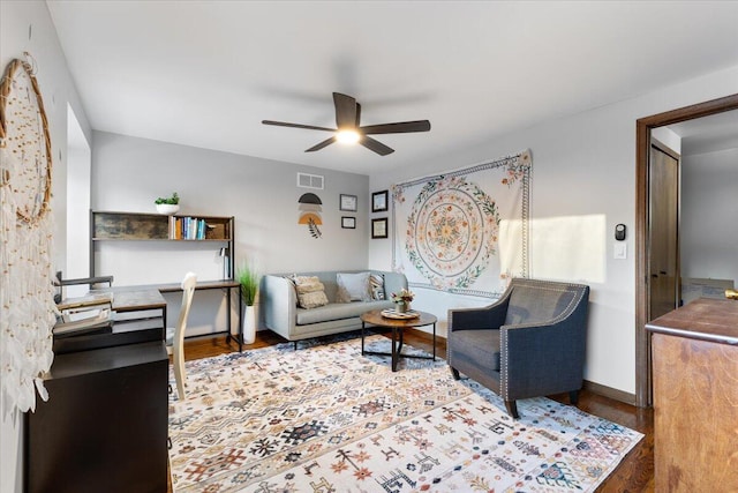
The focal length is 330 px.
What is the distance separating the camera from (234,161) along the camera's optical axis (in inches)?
165

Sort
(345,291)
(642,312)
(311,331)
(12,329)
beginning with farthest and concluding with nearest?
1. (345,291)
2. (311,331)
3. (642,312)
4. (12,329)

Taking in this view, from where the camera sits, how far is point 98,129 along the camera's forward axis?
3.36 meters

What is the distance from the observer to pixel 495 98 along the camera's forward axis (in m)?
2.59

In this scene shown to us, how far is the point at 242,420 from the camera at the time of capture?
223cm

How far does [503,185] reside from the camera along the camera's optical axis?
135 inches

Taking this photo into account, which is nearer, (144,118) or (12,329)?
(12,329)

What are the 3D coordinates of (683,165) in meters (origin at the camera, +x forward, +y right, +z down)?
(4.18, 3.97, -1.02)

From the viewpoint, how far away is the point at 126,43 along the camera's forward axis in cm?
192

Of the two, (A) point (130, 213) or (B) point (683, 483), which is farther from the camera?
(A) point (130, 213)

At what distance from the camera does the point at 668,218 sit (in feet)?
10.2

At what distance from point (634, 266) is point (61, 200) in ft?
12.9

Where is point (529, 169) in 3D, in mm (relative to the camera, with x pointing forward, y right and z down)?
(3201, 1553, -746)

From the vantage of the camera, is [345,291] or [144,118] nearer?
[144,118]

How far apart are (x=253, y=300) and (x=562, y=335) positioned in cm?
317

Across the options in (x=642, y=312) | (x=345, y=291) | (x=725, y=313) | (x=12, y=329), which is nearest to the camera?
(x=12, y=329)

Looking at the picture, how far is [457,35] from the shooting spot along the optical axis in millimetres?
1817

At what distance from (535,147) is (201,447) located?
356cm

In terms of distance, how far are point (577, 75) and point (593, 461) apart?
2.37m

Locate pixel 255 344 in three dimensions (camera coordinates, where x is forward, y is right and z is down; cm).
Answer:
(390, -133, 115)

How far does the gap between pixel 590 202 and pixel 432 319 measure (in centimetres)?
170

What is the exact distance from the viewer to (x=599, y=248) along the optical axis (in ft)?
8.94

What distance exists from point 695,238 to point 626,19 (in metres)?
3.86
